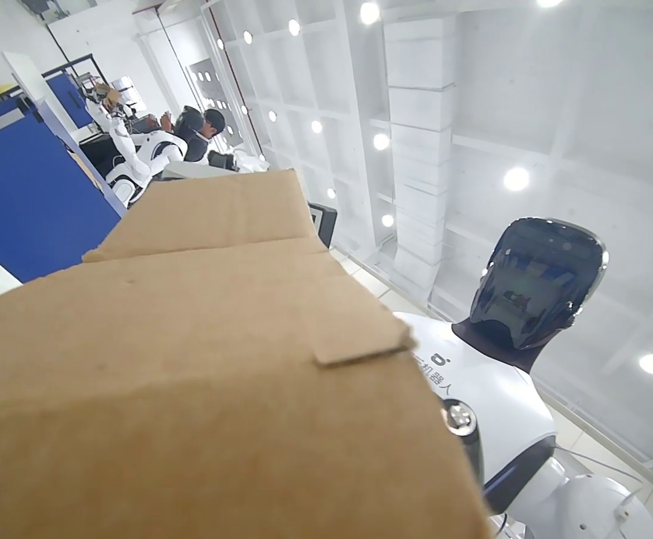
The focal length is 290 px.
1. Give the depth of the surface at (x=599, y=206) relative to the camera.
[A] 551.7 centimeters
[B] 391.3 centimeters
B
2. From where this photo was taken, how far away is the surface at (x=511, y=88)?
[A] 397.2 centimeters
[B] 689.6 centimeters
A
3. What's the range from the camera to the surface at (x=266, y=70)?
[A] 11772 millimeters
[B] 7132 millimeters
B
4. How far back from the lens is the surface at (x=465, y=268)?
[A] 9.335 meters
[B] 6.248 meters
B
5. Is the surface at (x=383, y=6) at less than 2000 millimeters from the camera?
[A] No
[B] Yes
A
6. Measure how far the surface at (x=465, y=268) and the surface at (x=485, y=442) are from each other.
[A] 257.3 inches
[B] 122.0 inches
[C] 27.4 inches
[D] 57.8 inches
A
